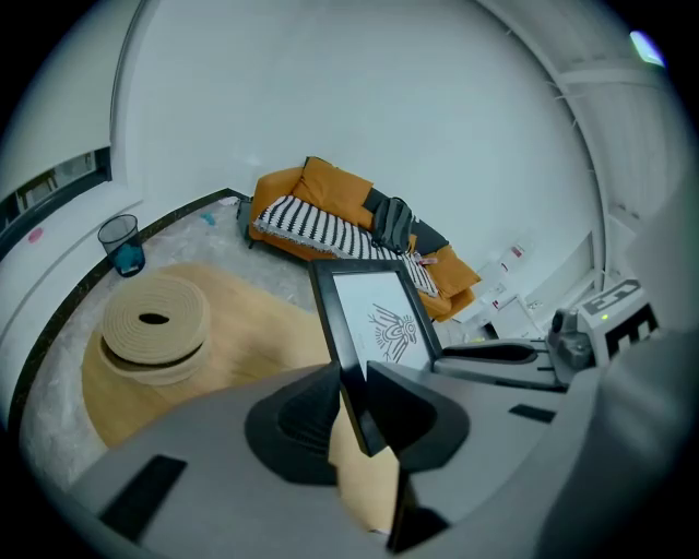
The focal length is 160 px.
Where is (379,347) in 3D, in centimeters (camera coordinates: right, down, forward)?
(2.3, 5.3, 12.3)

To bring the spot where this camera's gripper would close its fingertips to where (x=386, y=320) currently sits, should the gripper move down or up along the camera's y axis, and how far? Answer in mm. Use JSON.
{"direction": "up", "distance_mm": 19}

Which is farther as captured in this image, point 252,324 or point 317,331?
point 317,331

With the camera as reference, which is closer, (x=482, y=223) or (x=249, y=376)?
(x=249, y=376)

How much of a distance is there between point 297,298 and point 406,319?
929mm

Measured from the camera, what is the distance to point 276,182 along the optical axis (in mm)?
786

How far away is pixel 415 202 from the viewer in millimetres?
1277

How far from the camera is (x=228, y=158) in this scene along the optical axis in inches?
39.71

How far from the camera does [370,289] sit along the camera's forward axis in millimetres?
146

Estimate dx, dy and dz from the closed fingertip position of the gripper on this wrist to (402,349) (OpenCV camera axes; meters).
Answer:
(0.037, 0.006, 0.020)

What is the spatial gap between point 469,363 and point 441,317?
1.328 meters

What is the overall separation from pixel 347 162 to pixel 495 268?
178.5cm

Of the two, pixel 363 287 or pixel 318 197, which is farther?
pixel 318 197

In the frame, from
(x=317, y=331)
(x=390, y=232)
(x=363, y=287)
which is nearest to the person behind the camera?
(x=363, y=287)

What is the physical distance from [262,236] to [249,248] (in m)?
0.227

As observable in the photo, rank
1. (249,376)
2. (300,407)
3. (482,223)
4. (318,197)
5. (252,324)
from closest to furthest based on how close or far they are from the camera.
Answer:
(300,407) → (249,376) → (252,324) → (318,197) → (482,223)

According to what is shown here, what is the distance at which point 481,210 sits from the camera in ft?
3.974

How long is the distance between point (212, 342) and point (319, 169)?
3.985 ft

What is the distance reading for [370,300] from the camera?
0.140m

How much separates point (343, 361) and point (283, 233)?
89.3 cm

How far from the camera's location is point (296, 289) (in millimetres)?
1029

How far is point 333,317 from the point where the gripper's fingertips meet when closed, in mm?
34

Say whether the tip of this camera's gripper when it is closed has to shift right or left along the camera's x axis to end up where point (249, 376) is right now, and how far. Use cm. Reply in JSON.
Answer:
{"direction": "left", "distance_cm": 20.6}

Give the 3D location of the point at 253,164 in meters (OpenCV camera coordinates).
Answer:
(-0.830, -1.010, 1.139)

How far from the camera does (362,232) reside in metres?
1.163

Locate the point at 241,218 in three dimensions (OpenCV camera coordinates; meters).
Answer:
(-0.839, -0.480, 1.110)

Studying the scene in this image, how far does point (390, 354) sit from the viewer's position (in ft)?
0.406
